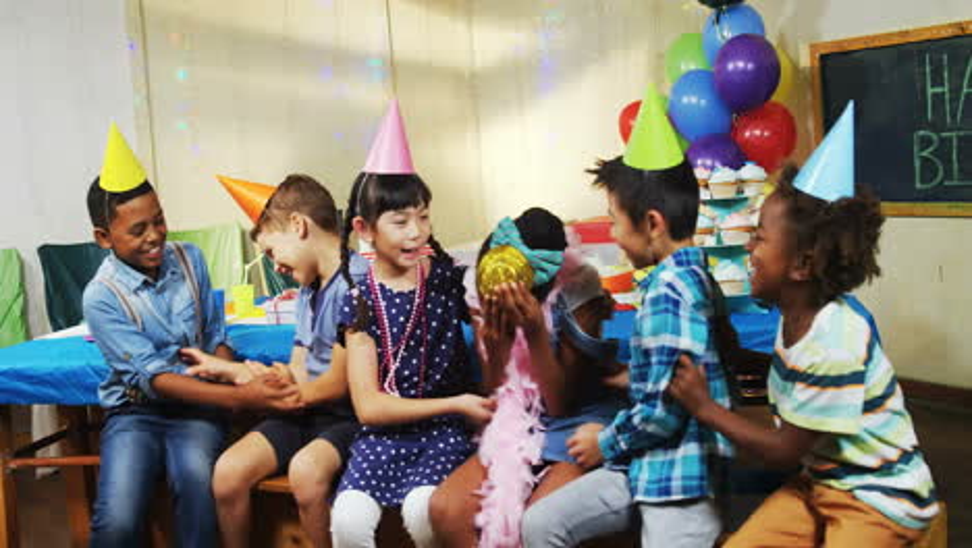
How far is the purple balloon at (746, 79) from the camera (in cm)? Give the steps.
Opposite edges: (744, 33), (744, 112)
Physical size ≈ 29.3 cm
Size in pixels = 112 − 33 = 79 px
Focal length ≈ 940 px
Depth = focal length × physical size ÷ size in pixels = 940 × 29.3 ÷ 79 = 348.6 cm
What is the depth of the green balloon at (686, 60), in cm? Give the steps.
Opposite edges: (664, 69), (704, 52)
Physical size ≈ 18.5 cm
Size in pixels = √((704 − 664)² + (69 − 52)²) = 43 px
Depth = focal length × physical size ÷ size in pixels = 940 × 18.5 ÷ 43 = 404.4 cm
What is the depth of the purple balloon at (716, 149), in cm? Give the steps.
Opposite edges: (686, 152), (744, 154)
Physical size ≈ 21.9 cm
Size in pixels = √((744 − 686)² + (154 − 152)²) = 58 px
Depth = focal length × physical size ÷ size in pixels = 940 × 21.9 ÷ 58 = 354.9 cm
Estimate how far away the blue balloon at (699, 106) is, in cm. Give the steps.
Opposite edges: (686, 71), (717, 136)
Physical size ≈ 28.0 cm
Size in pixels = √((717 − 686)² + (136 − 71)²) = 72 px
Depth = focal length × physical size ÷ size in pixels = 940 × 28.0 ÷ 72 = 365.6 cm
